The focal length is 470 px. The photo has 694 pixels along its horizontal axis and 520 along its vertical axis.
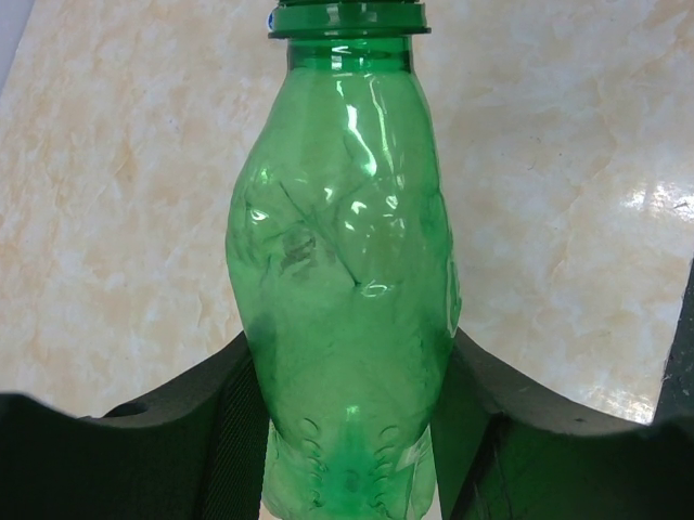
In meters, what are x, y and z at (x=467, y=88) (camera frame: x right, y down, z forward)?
(0.082, -0.116, 0.315)

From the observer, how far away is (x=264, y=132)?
10.0 centimetres

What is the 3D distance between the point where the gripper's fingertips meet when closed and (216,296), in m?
0.243

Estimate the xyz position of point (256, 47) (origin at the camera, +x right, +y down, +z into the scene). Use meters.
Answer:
(-0.078, -0.183, 0.401)

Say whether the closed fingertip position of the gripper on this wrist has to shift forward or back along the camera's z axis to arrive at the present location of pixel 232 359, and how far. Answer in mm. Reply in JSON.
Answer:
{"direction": "back", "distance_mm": 46}

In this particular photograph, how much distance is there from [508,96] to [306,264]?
0.260 meters

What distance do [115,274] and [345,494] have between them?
14.67 inches

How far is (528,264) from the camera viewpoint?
278 mm

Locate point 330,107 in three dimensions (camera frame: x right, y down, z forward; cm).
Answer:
(-0.3, -3.0, 9.1)

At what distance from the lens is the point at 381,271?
0.303ft

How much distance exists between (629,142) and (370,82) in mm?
240

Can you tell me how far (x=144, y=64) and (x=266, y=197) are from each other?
44.5 cm

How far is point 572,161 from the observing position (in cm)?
27.8

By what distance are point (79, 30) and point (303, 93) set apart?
0.557m

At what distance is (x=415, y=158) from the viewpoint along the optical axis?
0.309 feet

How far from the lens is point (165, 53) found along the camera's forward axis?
1.474 feet

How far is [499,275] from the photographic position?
0.283 m

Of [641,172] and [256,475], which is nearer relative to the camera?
[256,475]

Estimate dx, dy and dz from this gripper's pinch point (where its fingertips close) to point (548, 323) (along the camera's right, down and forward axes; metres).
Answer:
(0.114, 0.017, 0.118)

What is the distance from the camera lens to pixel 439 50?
328mm

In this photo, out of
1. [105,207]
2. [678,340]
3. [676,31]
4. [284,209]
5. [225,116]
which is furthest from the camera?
[105,207]

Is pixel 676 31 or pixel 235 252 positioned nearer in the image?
pixel 235 252

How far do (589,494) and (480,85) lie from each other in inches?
11.85

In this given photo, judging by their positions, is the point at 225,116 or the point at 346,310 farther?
the point at 225,116

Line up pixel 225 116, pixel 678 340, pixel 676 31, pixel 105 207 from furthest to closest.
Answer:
1. pixel 105 207
2. pixel 225 116
3. pixel 676 31
4. pixel 678 340

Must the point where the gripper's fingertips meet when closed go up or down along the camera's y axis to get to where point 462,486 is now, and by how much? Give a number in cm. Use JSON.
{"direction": "down", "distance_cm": 2.9}

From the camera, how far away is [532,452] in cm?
6.3
